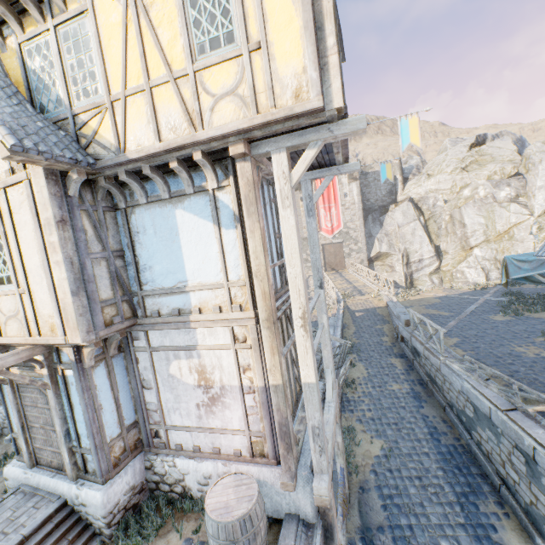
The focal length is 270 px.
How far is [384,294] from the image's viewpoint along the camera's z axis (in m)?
21.1

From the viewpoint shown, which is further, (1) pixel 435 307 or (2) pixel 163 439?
(1) pixel 435 307

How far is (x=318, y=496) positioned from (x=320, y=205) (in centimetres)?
3600

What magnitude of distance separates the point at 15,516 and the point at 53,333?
3745 mm

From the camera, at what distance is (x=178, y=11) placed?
402 centimetres

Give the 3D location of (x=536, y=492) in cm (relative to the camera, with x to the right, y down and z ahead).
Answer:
(611, 508, 629)

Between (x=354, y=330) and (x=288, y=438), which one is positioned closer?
(x=288, y=438)

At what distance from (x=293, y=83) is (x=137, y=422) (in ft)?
24.0

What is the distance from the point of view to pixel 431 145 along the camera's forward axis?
225ft

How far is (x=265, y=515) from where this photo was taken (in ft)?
15.4

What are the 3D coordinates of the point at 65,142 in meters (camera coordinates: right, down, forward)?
(-3.48, -2.18, 4.58)

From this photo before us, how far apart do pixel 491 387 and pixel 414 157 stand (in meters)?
41.3

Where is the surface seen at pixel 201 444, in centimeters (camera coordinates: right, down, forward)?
(-151, 367, 580)

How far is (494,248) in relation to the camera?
2814 cm

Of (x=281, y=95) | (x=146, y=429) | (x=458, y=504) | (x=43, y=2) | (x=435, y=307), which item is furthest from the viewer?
(x=435, y=307)

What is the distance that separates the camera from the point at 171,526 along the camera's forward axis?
5.41 m

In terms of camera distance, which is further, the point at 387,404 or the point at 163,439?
the point at 387,404

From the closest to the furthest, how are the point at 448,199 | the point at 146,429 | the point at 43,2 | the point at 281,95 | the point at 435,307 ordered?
the point at 281,95
the point at 43,2
the point at 146,429
the point at 435,307
the point at 448,199

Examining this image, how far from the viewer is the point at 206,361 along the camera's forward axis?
5469mm

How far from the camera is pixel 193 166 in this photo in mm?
4922

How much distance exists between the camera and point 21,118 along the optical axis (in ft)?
13.7

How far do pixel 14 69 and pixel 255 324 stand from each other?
6439 mm

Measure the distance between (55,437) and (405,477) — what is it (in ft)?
30.9
